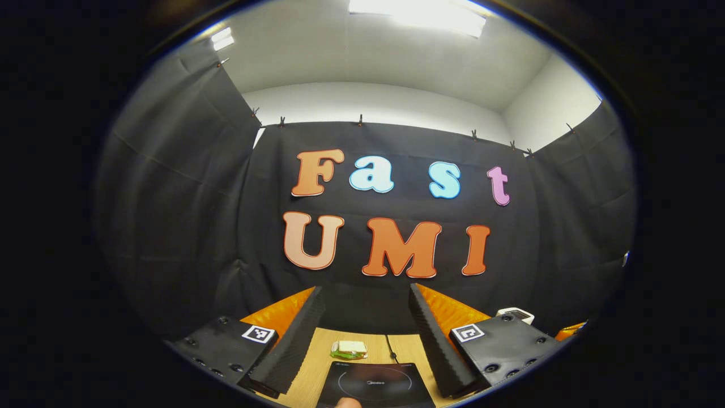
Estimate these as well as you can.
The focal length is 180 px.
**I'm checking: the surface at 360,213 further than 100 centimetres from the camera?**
No.

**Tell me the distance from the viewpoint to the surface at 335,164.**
About 96 centimetres.

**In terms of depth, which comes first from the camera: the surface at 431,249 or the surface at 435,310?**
Looks like the surface at 435,310.

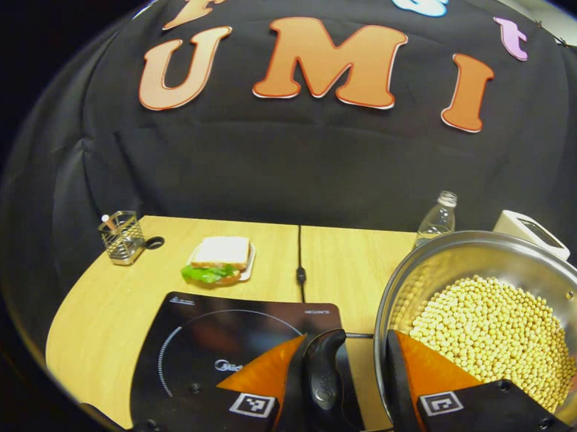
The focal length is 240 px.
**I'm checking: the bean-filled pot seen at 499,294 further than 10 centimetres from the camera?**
Yes.

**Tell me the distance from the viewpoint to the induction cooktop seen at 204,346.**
About 25 centimetres.

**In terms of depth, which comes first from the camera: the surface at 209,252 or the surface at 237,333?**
Looks like the surface at 237,333.

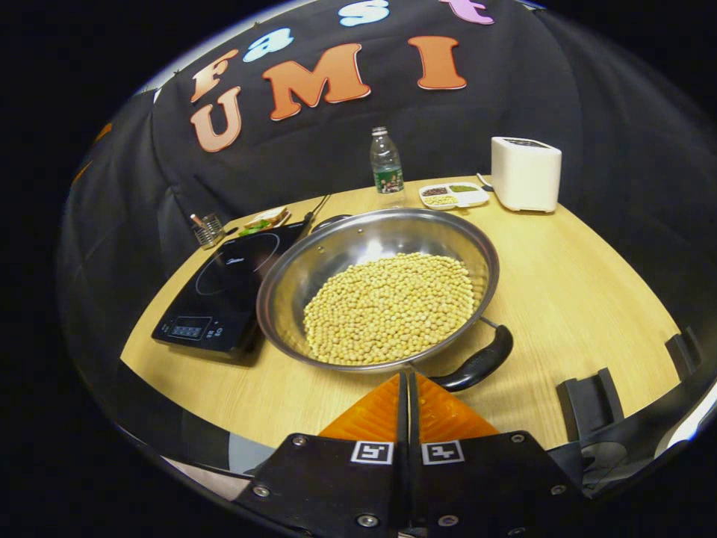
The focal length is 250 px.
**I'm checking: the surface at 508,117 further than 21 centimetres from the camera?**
Yes.

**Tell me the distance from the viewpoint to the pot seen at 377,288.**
About 29 centimetres.

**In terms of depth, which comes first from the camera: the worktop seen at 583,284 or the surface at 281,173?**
Looks like the worktop seen at 583,284.

